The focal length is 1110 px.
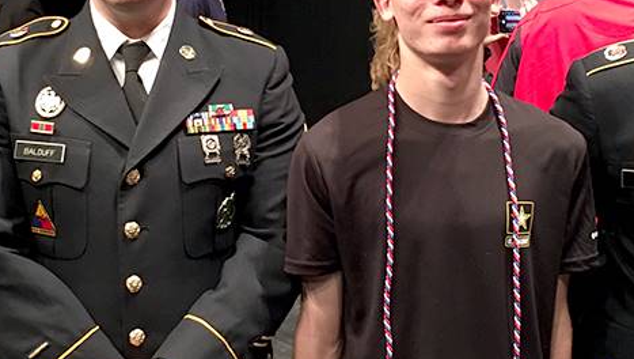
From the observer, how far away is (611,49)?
6.12ft

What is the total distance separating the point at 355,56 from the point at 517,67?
3.14 m

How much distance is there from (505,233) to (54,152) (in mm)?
666

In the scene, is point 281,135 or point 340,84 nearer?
point 281,135

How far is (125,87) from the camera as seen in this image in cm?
168

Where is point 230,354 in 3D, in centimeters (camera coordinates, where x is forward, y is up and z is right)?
(160, -25, -13)

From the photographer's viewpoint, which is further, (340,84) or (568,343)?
(340,84)

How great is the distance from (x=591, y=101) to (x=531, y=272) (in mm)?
338

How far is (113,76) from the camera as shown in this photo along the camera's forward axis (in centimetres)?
167

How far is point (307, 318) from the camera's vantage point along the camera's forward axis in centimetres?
165

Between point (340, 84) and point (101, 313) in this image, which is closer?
point (101, 313)

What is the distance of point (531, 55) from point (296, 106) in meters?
1.13

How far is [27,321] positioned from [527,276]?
0.72 metres

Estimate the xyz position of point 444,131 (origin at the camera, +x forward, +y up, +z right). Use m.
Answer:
(1.62, 0.07, 0.18)

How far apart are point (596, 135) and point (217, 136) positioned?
1.99 feet

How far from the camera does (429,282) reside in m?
1.59

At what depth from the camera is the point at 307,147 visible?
163 centimetres

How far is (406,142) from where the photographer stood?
1.62 meters

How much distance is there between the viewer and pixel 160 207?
1637 mm

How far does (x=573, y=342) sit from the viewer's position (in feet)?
5.96

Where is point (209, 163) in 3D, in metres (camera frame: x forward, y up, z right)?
(1.66, 0.02, -0.16)
